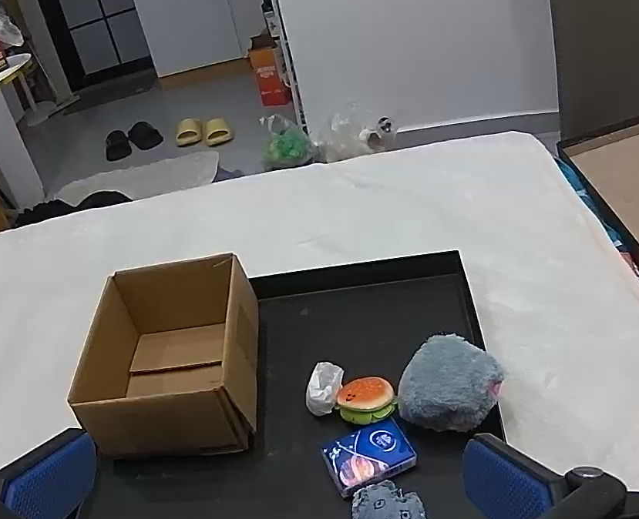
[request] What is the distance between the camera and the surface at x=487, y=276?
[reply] Roughly 66 centimeters.
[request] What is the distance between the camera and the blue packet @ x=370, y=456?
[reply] Roughly 46 centimeters.
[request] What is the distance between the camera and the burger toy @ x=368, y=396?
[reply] Roughly 50 centimeters.
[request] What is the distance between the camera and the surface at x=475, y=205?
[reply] Roughly 79 centimeters.
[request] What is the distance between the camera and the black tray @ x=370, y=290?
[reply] Roughly 68 centimeters.
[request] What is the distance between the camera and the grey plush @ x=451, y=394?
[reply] Roughly 45 centimeters.
